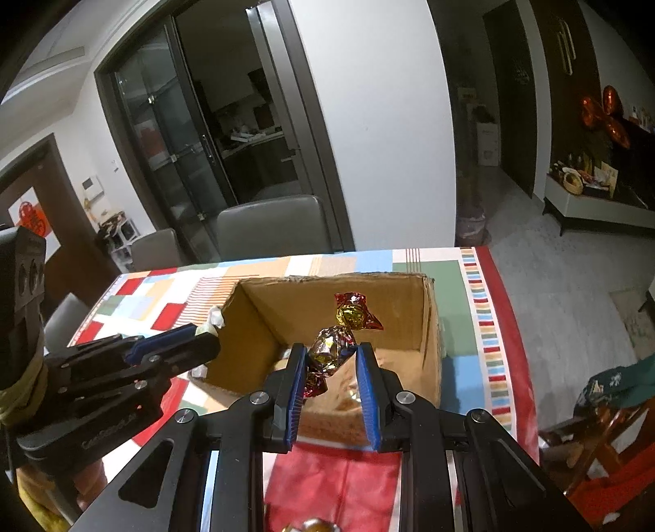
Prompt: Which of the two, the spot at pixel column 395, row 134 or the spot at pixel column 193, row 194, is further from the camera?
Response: the spot at pixel column 193, row 194

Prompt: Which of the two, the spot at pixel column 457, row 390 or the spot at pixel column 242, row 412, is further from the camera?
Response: the spot at pixel column 457, row 390

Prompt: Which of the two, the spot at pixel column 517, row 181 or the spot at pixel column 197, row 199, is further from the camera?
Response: the spot at pixel column 517, row 181

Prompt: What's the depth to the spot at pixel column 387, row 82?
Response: 83.4 cm

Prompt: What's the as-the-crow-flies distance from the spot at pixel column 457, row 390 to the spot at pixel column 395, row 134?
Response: 111.2 cm

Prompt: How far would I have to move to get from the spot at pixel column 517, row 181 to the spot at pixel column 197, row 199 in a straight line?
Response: 317.9 cm

